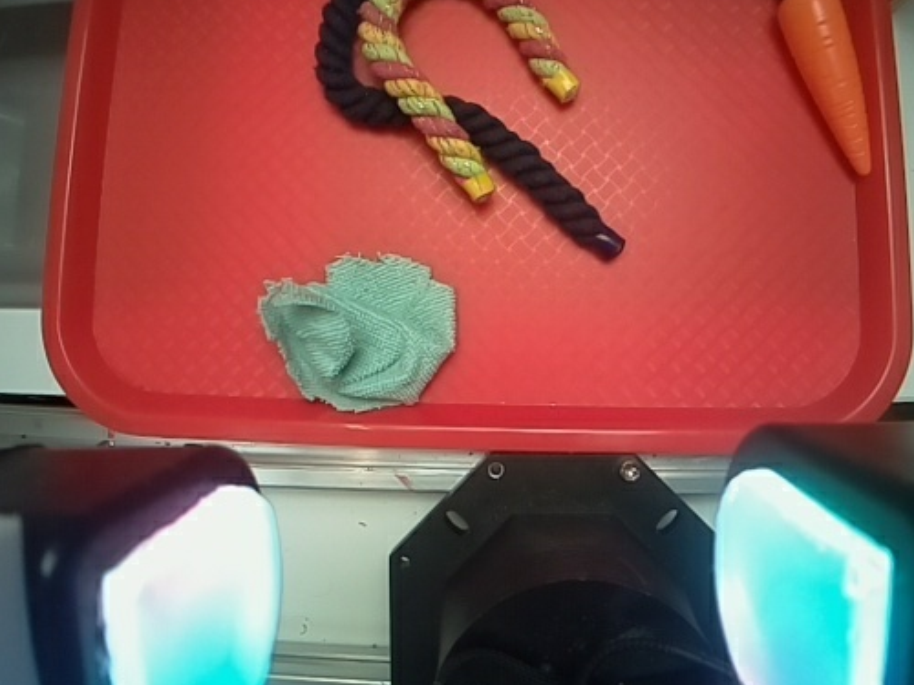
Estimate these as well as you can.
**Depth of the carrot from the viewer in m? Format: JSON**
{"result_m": 0.269}

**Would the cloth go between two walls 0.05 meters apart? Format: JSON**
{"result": false}

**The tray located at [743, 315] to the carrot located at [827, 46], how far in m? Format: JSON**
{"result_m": 0.130}

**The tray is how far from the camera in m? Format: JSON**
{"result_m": 0.277}

